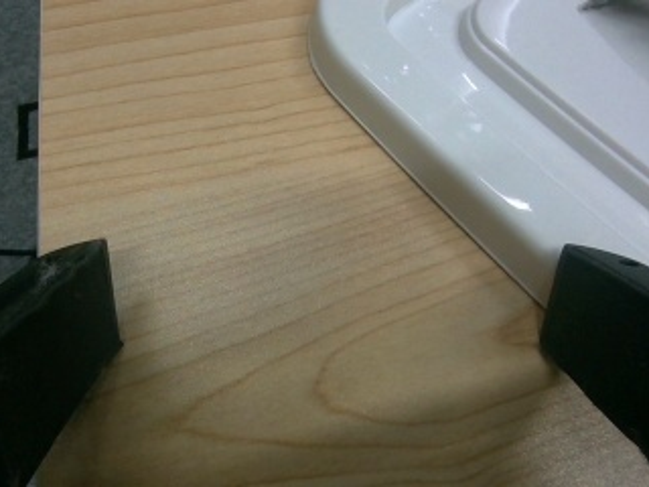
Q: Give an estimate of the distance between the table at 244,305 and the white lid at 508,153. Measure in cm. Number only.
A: 7
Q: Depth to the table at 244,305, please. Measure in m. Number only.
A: 0.10
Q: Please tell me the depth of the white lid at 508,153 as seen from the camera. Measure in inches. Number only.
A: 4
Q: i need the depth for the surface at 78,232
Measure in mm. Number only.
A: 104
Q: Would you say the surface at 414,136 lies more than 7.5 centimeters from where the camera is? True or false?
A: true
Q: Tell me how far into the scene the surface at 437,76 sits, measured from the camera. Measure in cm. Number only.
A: 13
